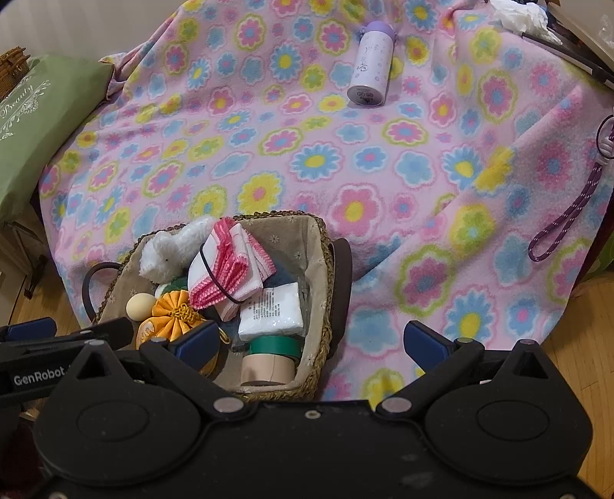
* **larger camera distance pixel (x=151, y=223) or pixel (x=514, y=44):** pixel (x=151, y=223)
* **3D dist pixel (x=151, y=223) to pixel (x=514, y=44):** 19.6 inches
* **camera range to pixel (x=248, y=264):** 9.1 inches
* **pixel (x=513, y=302) depth from viewpoint:** 10.3 inches
* **depth to pixel (x=121, y=182):** 15.6 inches
* **pixel (x=241, y=231) z-depth:** 9.9 inches
* **pixel (x=164, y=317) range from camera:** 9.2 inches
